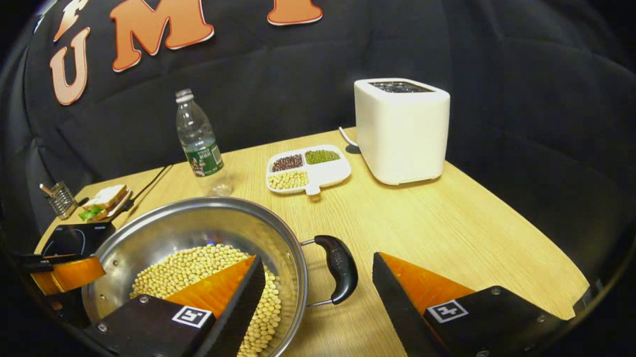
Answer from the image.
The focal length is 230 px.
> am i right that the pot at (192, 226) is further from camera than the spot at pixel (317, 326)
yes
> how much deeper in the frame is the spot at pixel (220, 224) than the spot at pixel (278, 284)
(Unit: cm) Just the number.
4.4
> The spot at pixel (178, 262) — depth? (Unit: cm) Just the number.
22.9
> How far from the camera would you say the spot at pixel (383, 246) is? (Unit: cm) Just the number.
24.3
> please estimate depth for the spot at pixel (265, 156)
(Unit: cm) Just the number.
51.5
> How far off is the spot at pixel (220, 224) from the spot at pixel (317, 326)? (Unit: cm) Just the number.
17.2
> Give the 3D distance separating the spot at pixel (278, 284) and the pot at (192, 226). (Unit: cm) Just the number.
13.9
